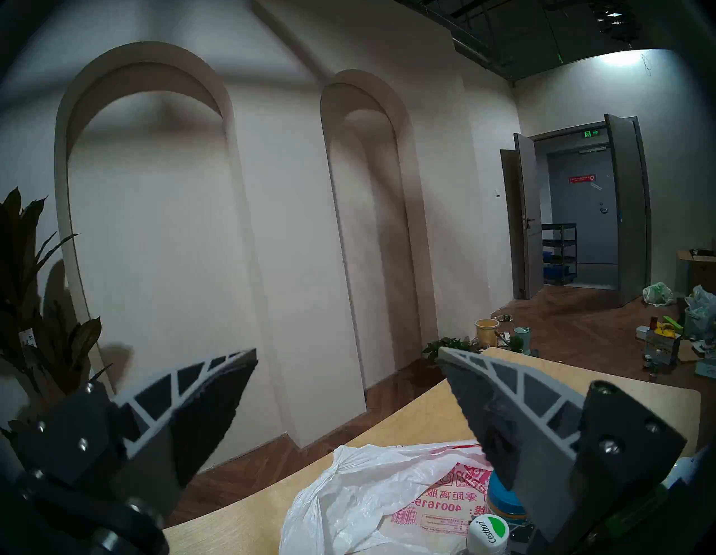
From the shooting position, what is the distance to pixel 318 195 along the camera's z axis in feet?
4.951

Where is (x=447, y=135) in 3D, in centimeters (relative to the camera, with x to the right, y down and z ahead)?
(80.1, -119.9, 221.0)

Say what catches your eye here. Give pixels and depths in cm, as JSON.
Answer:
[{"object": "bottle cap", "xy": [489, 532], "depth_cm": 16.8}, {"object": "bag", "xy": [348, 484], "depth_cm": 36.0}]

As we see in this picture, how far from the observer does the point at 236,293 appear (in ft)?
4.760

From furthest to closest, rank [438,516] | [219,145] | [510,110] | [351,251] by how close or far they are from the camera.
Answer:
[510,110]
[351,251]
[219,145]
[438,516]

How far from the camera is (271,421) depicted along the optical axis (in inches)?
61.69

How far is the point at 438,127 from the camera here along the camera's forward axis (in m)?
2.138

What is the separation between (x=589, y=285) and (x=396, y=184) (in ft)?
11.835

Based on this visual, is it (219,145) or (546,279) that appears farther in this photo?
(546,279)

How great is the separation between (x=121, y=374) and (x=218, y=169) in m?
1.136

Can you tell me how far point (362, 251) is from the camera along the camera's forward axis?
1947 mm

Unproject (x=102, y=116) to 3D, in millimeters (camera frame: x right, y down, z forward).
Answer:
(-1193, -758, 1007)

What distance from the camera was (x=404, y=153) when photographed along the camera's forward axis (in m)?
2.069

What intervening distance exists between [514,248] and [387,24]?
3.007 metres

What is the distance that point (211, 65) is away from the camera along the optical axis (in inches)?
44.42

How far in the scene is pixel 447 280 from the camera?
2.233 meters

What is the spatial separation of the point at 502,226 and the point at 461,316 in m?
1.694

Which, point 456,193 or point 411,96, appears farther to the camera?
point 456,193
